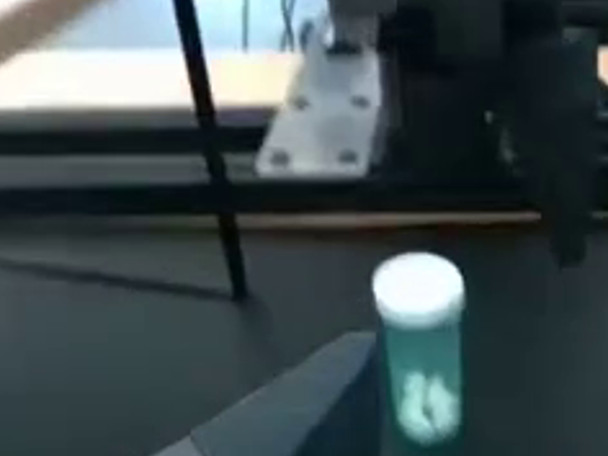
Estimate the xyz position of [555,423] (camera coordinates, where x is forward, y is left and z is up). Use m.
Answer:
(0.276, -0.086, -0.068)

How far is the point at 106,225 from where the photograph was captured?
0.410 m

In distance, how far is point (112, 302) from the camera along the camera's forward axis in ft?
1.201

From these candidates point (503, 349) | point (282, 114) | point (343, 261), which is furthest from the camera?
point (282, 114)

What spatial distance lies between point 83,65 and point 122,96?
0.191 feet

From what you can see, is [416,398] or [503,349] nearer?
[416,398]

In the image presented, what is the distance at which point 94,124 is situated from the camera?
44.7 centimetres

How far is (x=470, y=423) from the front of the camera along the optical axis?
0.283 metres

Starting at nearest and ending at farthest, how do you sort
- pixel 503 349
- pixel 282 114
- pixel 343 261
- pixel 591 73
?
pixel 591 73, pixel 503 349, pixel 343 261, pixel 282 114

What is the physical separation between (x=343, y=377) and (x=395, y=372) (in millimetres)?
176

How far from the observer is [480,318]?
1.064ft

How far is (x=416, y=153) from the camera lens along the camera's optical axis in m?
0.368

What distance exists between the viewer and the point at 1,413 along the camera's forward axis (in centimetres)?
32.4

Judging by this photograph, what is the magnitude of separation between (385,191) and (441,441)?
0.132m

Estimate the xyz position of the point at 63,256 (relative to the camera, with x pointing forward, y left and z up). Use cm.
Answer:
(39.4, 10.2, -1.3)

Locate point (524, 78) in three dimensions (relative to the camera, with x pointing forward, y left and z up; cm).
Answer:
(23.7, -6.4, 4.4)

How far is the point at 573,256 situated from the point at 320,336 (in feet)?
0.369

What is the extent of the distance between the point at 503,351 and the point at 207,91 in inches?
5.61

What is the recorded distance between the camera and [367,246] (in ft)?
1.218

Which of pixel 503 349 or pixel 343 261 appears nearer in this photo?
pixel 503 349

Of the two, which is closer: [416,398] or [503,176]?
[416,398]

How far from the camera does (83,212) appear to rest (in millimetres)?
416

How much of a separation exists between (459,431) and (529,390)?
31 millimetres
